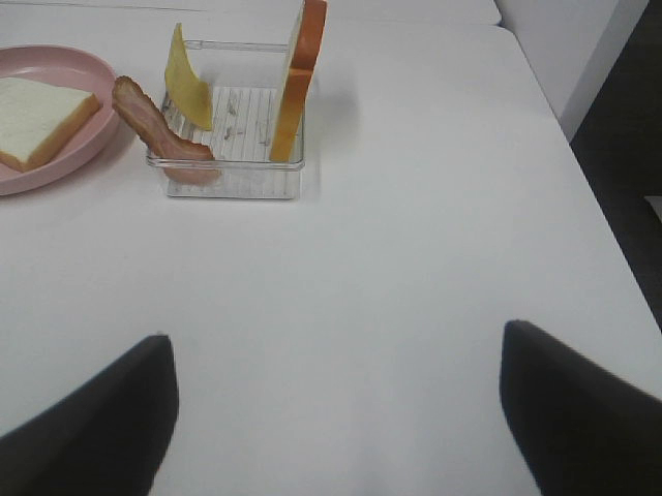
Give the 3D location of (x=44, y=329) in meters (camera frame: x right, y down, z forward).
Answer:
(-0.206, 0.072, 0.375)

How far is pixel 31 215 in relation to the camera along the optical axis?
443mm

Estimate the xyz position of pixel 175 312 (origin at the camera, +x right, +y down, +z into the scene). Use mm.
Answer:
(-117, 63, 389)

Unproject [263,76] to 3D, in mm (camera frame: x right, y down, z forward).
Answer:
(-75, -167, 569)

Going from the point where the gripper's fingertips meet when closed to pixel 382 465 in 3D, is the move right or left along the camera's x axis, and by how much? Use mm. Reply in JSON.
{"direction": "right", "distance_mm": 32}

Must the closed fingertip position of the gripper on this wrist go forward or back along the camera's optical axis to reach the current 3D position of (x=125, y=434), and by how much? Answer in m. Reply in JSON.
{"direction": "back", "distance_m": 0.028}

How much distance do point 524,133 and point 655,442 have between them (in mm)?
523

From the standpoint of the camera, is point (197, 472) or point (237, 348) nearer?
point (197, 472)

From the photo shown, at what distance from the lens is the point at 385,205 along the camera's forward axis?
0.472 meters

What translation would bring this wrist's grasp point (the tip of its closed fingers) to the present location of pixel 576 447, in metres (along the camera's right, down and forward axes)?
(0.042, 0.006, -0.031)

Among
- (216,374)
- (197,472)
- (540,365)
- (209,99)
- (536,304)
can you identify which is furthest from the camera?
(209,99)

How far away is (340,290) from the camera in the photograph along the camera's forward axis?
16.13 inches

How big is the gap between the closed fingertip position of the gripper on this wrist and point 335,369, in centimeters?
25.5

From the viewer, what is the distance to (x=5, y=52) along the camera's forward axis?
541 mm

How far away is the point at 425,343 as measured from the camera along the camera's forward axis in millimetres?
384

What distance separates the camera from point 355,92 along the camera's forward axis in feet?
1.907

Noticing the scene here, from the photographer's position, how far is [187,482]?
315 mm

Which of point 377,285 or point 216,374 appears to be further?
point 377,285

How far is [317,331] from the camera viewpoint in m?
0.385

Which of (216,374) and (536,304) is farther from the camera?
(536,304)

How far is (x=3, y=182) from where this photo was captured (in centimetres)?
42.9

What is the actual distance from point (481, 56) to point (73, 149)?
0.474 meters

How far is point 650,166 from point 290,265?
53.45 inches

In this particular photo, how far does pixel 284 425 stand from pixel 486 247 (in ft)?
0.742

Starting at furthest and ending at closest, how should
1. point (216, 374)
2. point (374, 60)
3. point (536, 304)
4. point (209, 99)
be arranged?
point (374, 60), point (209, 99), point (536, 304), point (216, 374)

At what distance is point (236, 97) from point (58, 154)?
0.184 metres

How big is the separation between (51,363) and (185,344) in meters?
0.089
